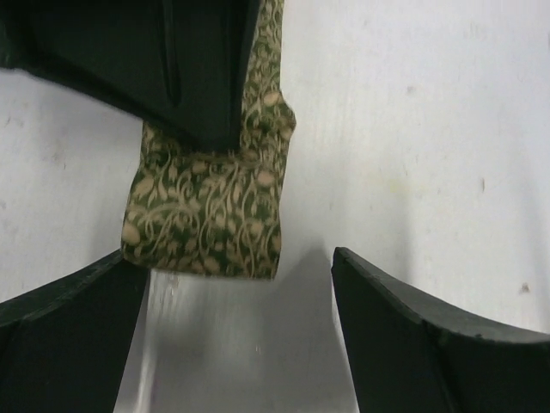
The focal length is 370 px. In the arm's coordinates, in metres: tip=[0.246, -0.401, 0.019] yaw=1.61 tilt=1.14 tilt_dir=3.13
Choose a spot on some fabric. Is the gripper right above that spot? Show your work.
Fabric: pixel (203, 218)
Spot straight below the gripper: (237, 253)
Gap right in the picture ≈ -0.013 m
Gap up in the picture ≈ 0.005 m
Picture right, in the arm's axes = (cos(yaw), sin(yaw)) = (cos(1.61), sin(1.61)) = (-0.039, 0.999)
Picture up, in the arm's axes = (-sin(yaw), cos(yaw)) = (-0.999, -0.039)
Move = gap right * picture right + gap up * picture up = -0.013 * (-0.039, 0.999) + 0.005 * (-0.999, -0.039) = (-0.004, -0.013) m
Goal = tip + move = (0.246, -0.401) + (-0.004, -0.013) = (0.242, -0.414) m
Length of the move = sqrt((-0.004)^2 + (-0.013)^2) = 0.014 m
Lined up (within 0.02 m)? 0.014 < 0.02, so yes
